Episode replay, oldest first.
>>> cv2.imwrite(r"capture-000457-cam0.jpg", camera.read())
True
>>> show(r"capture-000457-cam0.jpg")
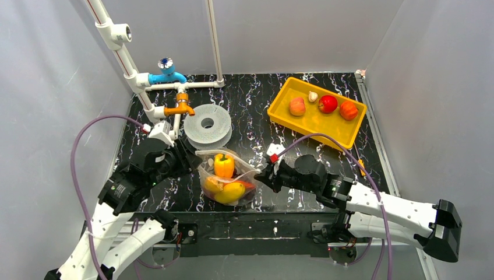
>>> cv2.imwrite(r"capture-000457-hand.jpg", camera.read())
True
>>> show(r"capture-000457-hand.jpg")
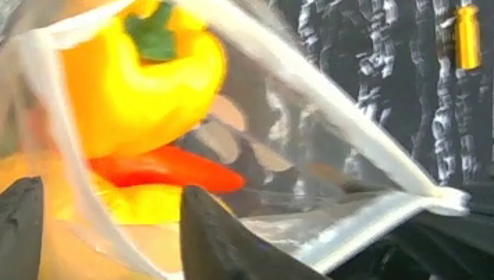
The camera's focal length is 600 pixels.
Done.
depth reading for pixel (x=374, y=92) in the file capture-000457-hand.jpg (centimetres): 63.5
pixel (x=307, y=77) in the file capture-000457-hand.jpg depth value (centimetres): 25.3
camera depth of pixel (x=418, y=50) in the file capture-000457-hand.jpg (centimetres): 68.3
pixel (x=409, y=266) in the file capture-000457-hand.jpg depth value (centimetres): 61.5
